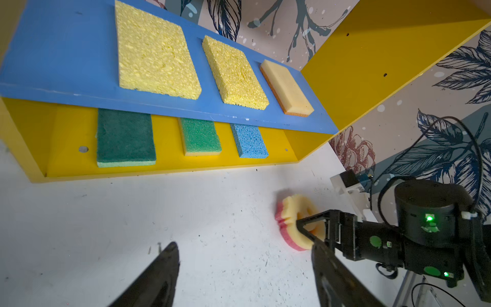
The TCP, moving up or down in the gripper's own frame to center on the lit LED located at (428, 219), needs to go 3 inches down.
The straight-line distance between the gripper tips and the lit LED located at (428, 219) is 10 inches.
